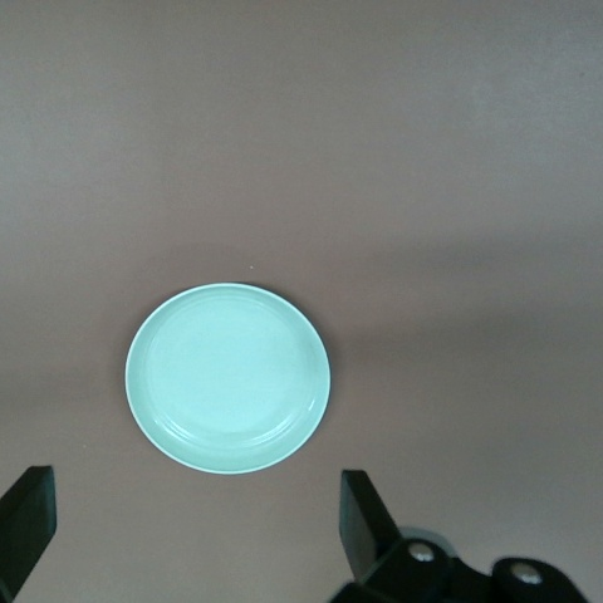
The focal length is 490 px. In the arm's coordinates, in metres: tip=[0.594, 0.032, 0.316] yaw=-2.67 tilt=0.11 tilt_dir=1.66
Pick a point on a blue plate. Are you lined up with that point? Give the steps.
Blue plate: at (226, 369)
Where the gripper would land: (232, 295)
Gap right in the picture ≈ -0.007 m
Gap up in the picture ≈ -0.077 m
Picture right, in the arm's axes = (cos(yaw), sin(yaw)) = (cos(-2.67), sin(-2.67)) = (-0.891, -0.454)
Picture up, in the arm's axes = (-sin(yaw), cos(yaw)) = (0.454, -0.891)
Move = gap right × picture right + gap up × picture up = -0.007 × (-0.891, -0.454) + (-0.077) × (0.454, -0.891) = (-0.029, 0.072) m
New position = tip + move = (0.594, 0.032) + (-0.029, 0.072) = (0.565, 0.104) m
Distance to move = √((-0.029)² + 0.072²) = 0.078 m
Lined up (within 0.02 m)? 0.078 ≥ 0.02, so no
